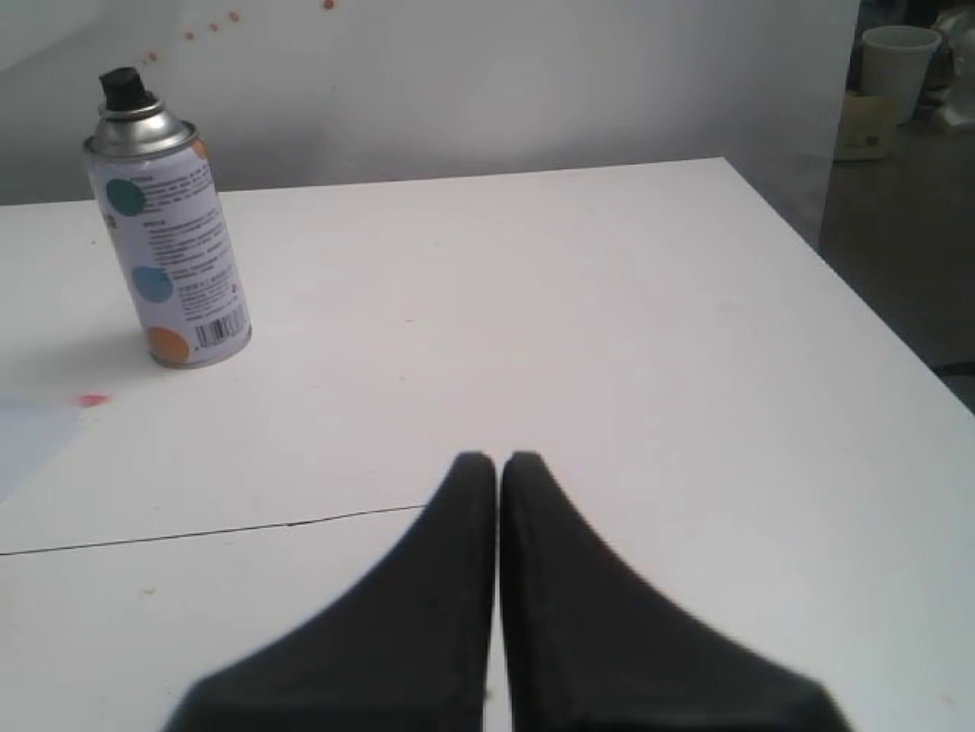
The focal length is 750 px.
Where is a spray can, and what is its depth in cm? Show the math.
Pixel: (166, 249)
Opposite edges: (115, 69), (214, 364)
Span in pixels = √((214 − 115)² + (364 − 69)²) = 311 px
Real span ≈ 17.1 cm
Depth = focal length × real span / span in pixels = 750 × 17.1 / 311 = 41.2 cm
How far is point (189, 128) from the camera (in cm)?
40.9
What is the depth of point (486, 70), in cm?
69.8
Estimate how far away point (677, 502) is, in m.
0.357
